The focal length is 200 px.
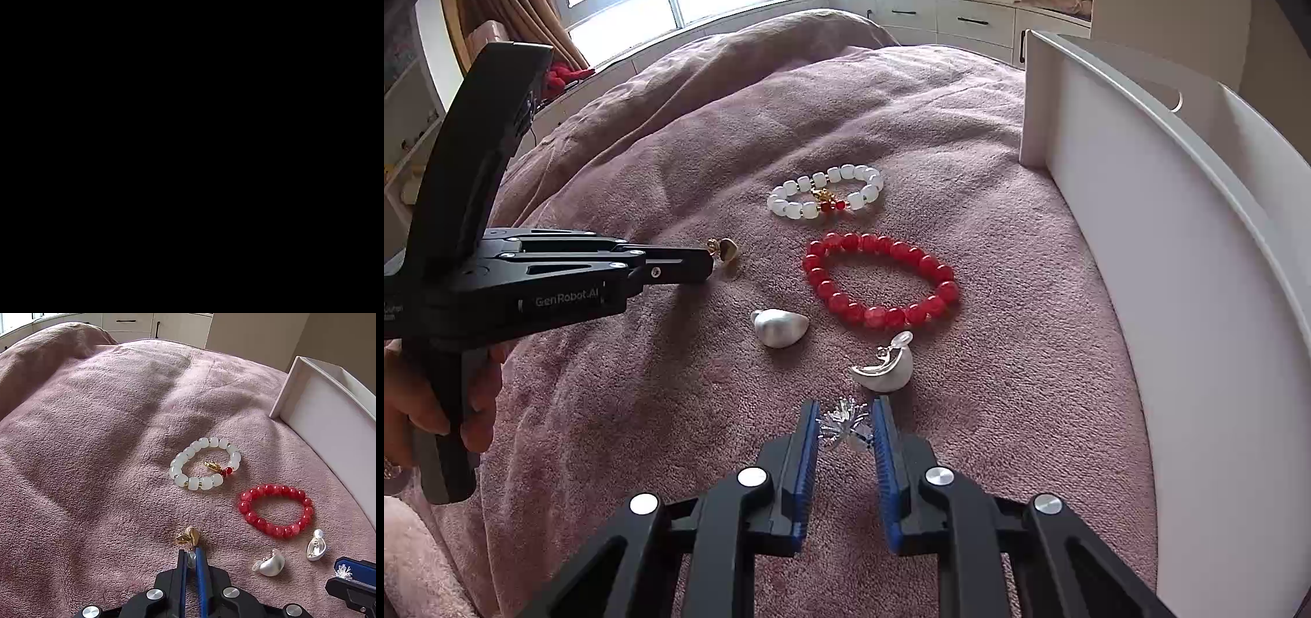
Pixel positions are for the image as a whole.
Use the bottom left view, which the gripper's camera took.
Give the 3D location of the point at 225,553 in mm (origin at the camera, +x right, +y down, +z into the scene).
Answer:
(26, 61, 130)

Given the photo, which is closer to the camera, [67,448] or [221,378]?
[67,448]

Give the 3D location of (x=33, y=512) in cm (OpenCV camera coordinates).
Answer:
(-10.8, 2.7, 10.9)

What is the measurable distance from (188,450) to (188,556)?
100mm

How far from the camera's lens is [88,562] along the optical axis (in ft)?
0.35

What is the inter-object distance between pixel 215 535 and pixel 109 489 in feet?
0.28

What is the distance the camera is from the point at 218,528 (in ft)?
0.47

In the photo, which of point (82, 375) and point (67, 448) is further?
point (82, 375)

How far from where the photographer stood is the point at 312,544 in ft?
0.47

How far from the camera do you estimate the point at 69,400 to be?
0.18 m

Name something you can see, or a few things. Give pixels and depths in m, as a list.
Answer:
- gold earring (188,536): 0.132 m

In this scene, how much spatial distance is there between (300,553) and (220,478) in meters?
0.10

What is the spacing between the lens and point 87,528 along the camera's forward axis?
12.1 cm

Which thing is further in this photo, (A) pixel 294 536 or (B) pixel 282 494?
(B) pixel 282 494

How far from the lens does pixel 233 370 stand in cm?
32.6

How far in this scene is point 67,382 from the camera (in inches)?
8.18

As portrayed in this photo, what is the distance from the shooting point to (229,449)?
196 millimetres

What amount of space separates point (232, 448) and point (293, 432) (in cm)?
11.4
